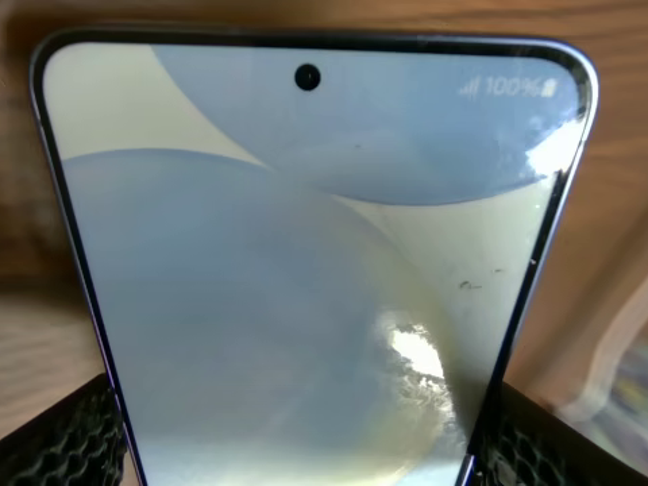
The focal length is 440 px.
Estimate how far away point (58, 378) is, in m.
0.108
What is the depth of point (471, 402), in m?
0.083
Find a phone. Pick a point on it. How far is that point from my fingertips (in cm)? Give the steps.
Where the fingertips would meet: at (305, 399), depth ≈ 9.5 cm
Phone: at (313, 177), depth ≈ 6.3 cm
Ahead = object depth - fingertip depth = 6.3 - 9.5 = -3.2 cm
Right of the fingertips ≈ 0.1 cm
Down from the fingertips ≈ -4.3 cm
Total distance = sqrt(ahead^2 + right^2 + down^2) = sqrt((-3.2)^2 + 0.1^2 + (-4.3)^2) = 5.4 cm
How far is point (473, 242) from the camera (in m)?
0.067
